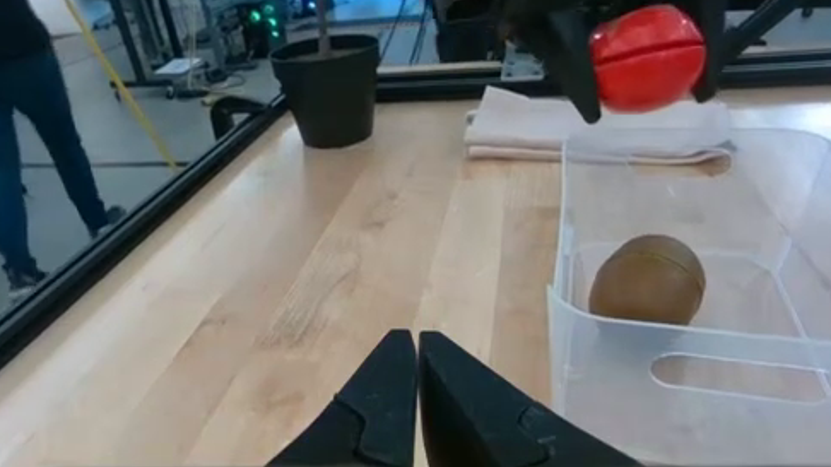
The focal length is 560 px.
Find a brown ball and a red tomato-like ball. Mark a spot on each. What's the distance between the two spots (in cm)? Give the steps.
Brown ball: pixel (650, 276), depth ≈ 27.2 cm
Red tomato-like ball: pixel (647, 45), depth ≈ 25.5 cm
Offset across the image ≈ 10.8 cm
Depth offset = 27.2 - 25.5 = 1.7 cm
Distance = √(offset across the image² + depth offset²) = √(10.8² + 1.7²) = 10.9 cm
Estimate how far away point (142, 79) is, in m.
4.409
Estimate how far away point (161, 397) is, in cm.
31.1
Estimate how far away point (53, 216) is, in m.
2.561
